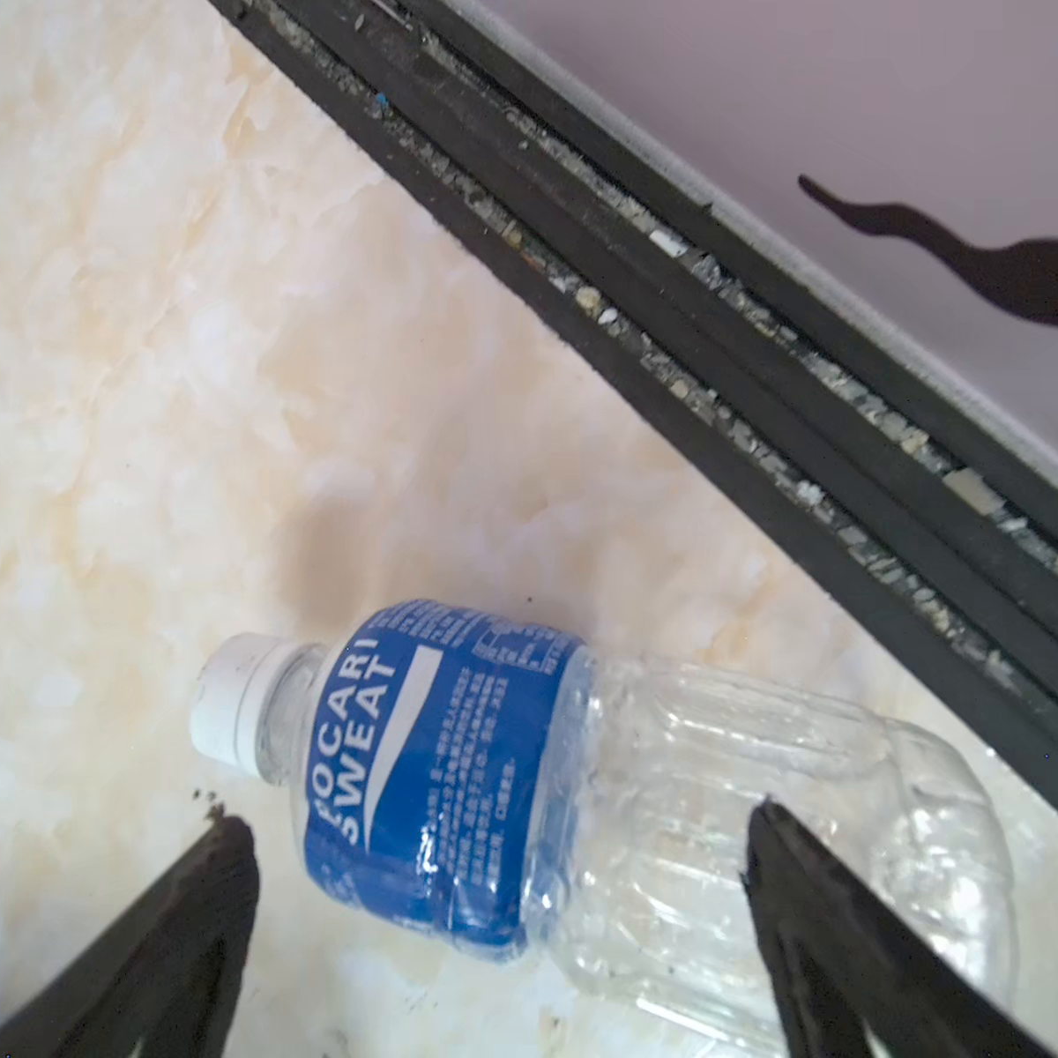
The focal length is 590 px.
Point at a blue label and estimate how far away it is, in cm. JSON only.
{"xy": [437, 696], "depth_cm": 11.1}
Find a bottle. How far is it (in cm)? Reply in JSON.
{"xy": [525, 787], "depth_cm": 10.2}
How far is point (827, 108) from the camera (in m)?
0.143
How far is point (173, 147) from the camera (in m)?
0.219
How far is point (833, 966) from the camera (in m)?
0.071
